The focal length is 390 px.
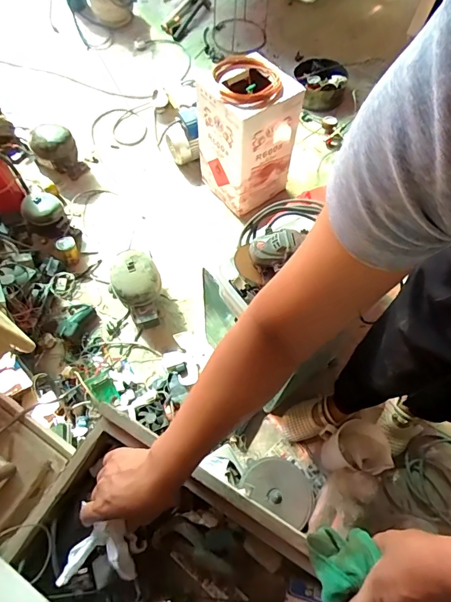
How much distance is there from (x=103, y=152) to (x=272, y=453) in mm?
1277

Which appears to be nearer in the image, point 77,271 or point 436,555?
point 436,555

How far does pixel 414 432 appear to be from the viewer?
46.98 inches

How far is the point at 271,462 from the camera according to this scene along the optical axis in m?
1.02

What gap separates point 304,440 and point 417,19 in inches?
61.70

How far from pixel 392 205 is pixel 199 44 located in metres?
2.09

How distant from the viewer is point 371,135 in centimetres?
20.3

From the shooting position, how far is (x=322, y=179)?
5.132 ft

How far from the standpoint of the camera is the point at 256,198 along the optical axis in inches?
58.10

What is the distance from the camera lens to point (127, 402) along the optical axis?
112.1cm

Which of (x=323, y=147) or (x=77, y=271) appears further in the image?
(x=323, y=147)

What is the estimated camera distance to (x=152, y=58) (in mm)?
1753

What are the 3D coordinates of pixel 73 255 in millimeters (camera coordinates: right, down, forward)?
(-517, -156, 1320)

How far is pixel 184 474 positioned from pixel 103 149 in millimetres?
1441

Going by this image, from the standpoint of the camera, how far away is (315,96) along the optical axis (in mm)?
1687

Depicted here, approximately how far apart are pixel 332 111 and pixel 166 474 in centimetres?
173.7

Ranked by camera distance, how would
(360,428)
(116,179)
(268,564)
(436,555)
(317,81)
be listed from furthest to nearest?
(317,81) → (116,179) → (360,428) → (268,564) → (436,555)

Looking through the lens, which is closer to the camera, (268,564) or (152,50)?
(268,564)

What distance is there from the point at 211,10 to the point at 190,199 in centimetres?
113.7

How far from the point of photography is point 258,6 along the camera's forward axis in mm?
1902

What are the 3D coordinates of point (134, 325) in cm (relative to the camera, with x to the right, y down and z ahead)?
(-30.1, 8.0, 128.4)

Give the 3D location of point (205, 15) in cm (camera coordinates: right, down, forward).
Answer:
(-10.2, -142.4, 193.5)

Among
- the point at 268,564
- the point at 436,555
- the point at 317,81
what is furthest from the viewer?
the point at 317,81
